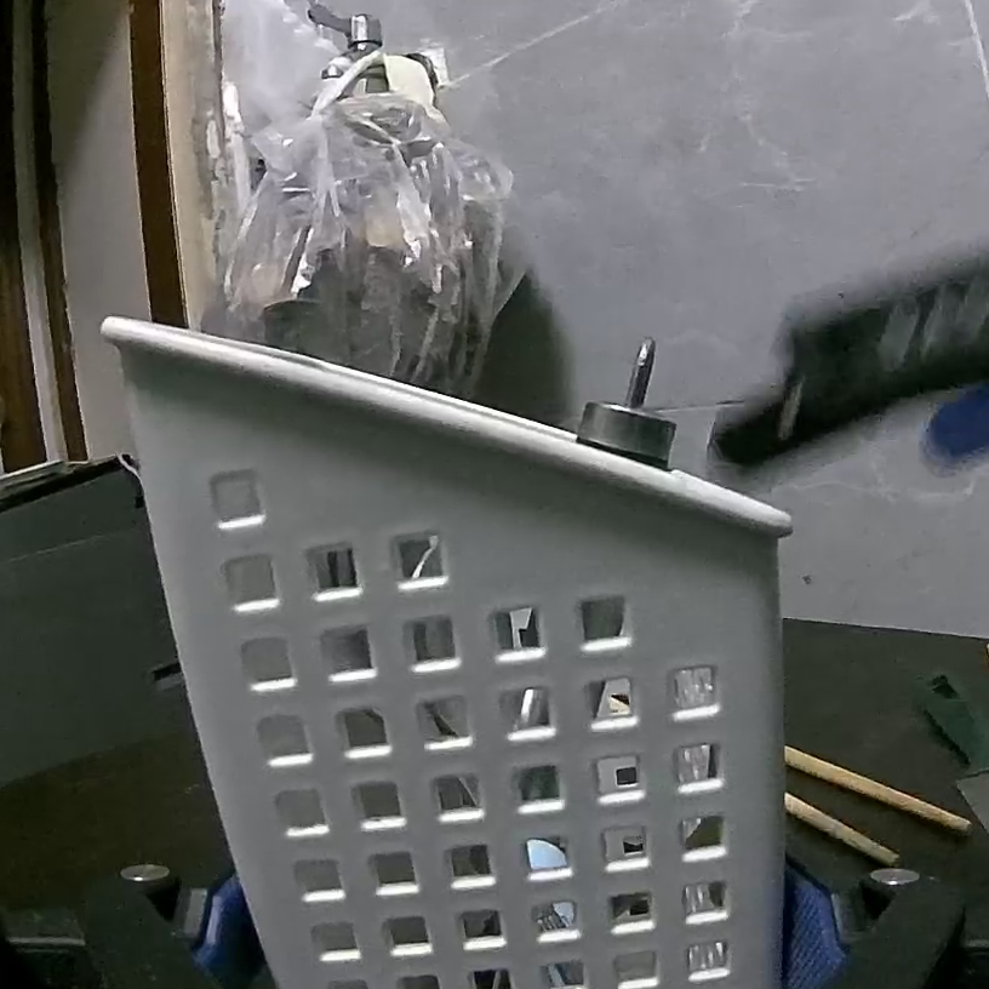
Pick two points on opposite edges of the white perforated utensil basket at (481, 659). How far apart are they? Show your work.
Physical size ≈ 6.7 cm
Edge pixels: (194, 712), (780, 691)
Apparent size = √((780 − 194)² + (712 − 691)²) = 586 px
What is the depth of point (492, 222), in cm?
54.9
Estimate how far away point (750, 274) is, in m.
0.528
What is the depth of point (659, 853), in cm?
10.0
